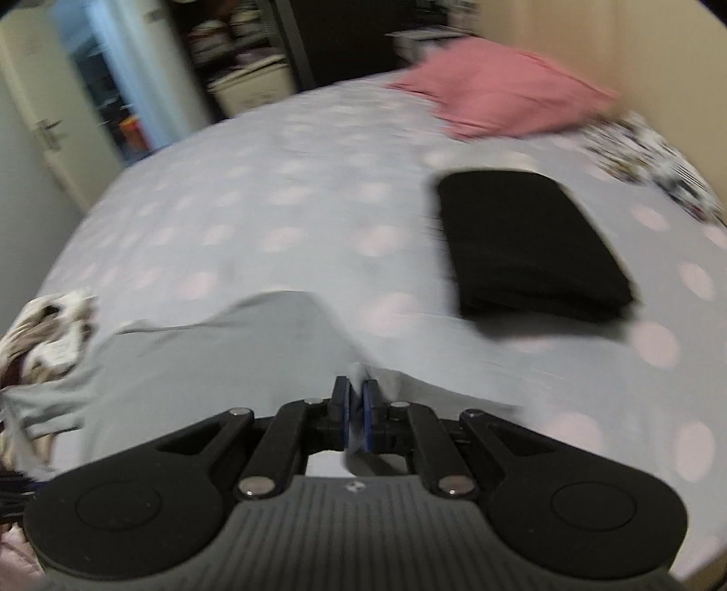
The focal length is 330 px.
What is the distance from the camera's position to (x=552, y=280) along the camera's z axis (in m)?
0.312

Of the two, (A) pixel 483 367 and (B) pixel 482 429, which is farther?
(A) pixel 483 367

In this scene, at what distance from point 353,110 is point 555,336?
3.078 ft

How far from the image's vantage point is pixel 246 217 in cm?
66.3

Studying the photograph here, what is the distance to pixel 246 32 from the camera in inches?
68.02

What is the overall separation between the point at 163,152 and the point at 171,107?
2.155 metres

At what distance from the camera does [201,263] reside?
59.5 cm

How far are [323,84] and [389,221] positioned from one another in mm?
2004

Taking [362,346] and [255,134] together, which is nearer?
[362,346]

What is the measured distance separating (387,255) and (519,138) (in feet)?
1.552

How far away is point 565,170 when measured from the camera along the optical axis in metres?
0.547

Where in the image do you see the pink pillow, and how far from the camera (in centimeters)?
(500, 86), 63.0 centimeters

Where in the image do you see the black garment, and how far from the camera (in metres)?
[531,240], 0.349 metres

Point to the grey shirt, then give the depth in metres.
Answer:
(204, 363), 0.437 metres

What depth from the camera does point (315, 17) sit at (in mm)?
1596

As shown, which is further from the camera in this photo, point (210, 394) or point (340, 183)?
point (340, 183)

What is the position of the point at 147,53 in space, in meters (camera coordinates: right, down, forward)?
(-2.092, -2.515, 2.183)

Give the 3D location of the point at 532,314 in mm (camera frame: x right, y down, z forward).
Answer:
(209, 10, 373)

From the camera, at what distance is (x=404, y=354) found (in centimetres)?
38.5

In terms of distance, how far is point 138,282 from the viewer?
2.024ft
